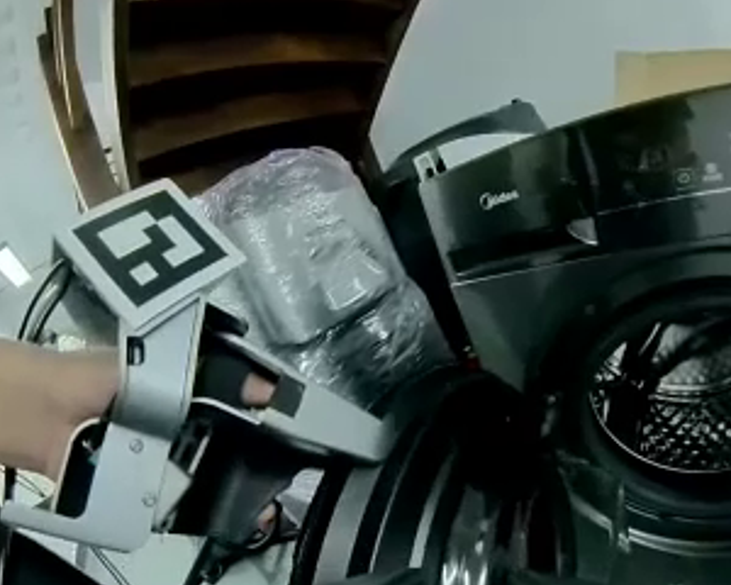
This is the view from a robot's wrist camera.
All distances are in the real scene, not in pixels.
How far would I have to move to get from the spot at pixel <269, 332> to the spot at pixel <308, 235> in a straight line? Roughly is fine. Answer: Around 23 centimeters.
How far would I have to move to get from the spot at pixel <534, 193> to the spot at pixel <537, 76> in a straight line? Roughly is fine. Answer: Around 131 centimeters.
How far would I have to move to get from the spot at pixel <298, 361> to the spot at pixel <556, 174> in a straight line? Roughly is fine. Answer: Around 66 centimeters.
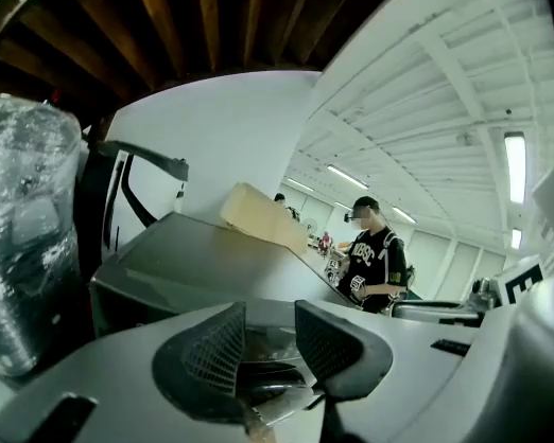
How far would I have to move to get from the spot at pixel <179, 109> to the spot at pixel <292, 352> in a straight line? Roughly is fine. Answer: Around 164 centimeters.
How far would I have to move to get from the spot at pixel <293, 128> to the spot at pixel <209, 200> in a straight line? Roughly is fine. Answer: Around 101 centimeters.
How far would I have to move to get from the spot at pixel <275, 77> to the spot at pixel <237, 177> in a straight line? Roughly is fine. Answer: Around 101 centimeters.
